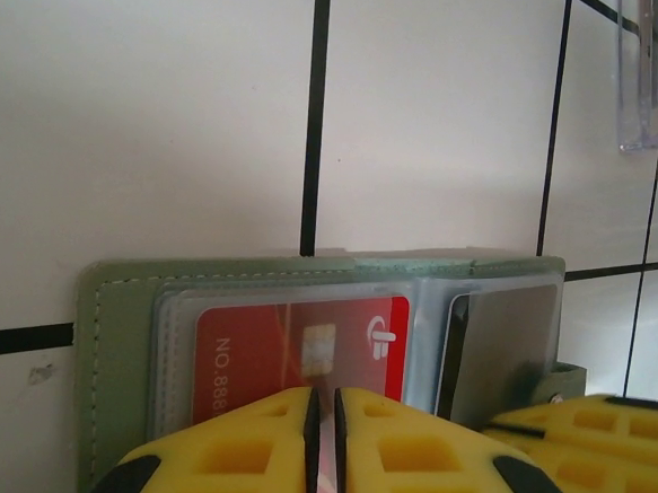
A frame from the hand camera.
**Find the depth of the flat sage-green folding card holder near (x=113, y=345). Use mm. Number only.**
75

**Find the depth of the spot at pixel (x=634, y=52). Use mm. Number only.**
183

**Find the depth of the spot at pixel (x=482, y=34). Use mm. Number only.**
126

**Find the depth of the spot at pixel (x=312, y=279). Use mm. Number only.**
95

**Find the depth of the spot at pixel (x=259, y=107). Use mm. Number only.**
89

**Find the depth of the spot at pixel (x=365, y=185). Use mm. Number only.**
108

